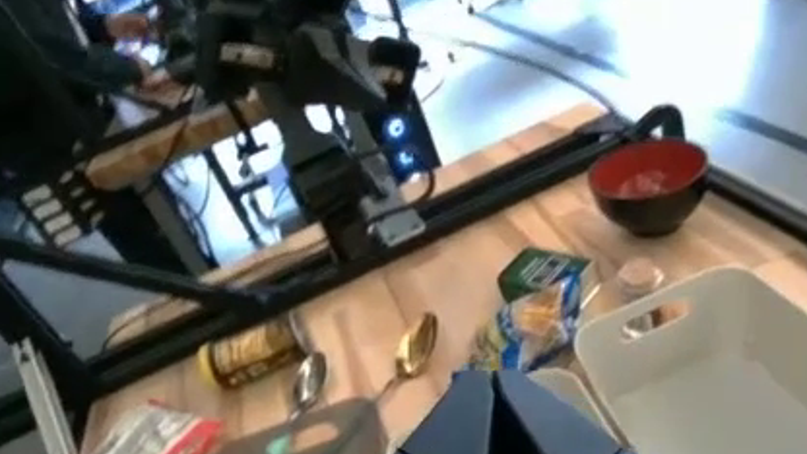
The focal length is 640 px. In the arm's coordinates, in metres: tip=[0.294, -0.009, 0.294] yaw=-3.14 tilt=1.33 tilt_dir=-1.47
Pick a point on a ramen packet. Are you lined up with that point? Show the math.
Ramen packet: pixel (524, 336)
Going straight down, the gripper lands: below the image
Error right in the image: about -0.035 m
Error up in the image: about 0.303 m
Image right, in the arm's axes = (cos(yaw), sin(yaw)) = (cos(-3.14), sin(-3.14)) = (-1.000, -0.002)
Image up, in the arm's axes = (-sin(yaw), cos(yaw)) = (0.002, -1.000)
Move = error right * image right + error up * image up = -0.035 * (-1.000, -0.002) + 0.303 * (0.002, -1.000) = (0.036, -0.303) m
Goal = tip + move = (0.294, -0.009) + (0.036, -0.303) = (0.330, -0.312) m
Length of the move = sqrt(0.036^2 + (-0.303)^2) = 0.305 m
Lined up (within 0.02 m)? 0.305 >= 0.02, so no
